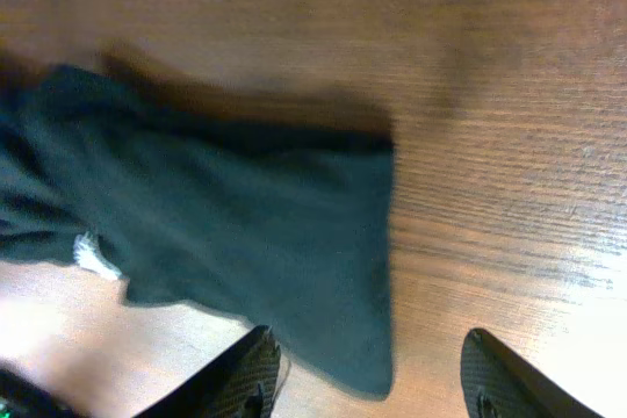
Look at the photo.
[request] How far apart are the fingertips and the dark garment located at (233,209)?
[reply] 107 millimetres.
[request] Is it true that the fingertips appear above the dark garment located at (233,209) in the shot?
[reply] No.
